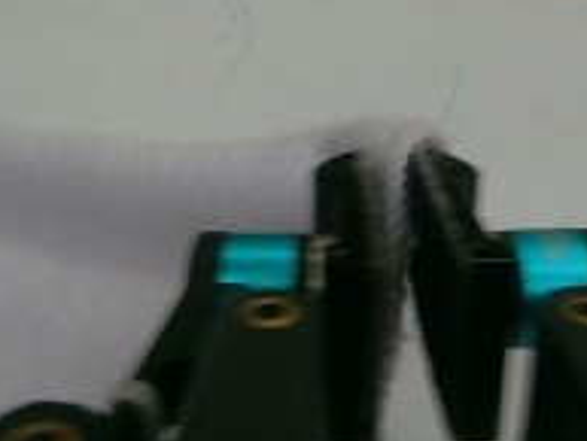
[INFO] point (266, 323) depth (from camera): 68 mm
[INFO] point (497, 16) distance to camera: 216 mm
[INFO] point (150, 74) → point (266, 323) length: 165 mm
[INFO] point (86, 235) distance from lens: 178 mm
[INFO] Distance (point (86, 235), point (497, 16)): 148 mm
